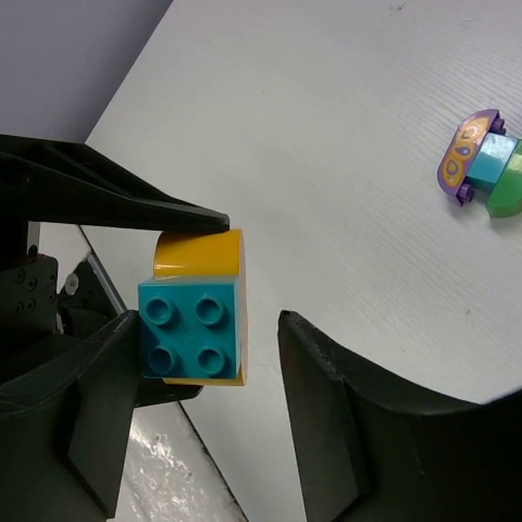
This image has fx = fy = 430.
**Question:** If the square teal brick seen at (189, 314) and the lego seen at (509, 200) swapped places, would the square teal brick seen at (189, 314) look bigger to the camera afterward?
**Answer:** No

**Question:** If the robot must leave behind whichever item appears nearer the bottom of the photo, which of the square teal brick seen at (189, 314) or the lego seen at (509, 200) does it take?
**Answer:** The lego

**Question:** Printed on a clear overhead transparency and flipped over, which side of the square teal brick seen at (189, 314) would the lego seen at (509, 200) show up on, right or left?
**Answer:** Left

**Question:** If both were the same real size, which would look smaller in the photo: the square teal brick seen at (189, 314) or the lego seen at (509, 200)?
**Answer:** The lego

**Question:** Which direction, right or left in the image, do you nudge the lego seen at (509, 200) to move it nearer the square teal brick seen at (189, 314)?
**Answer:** Left

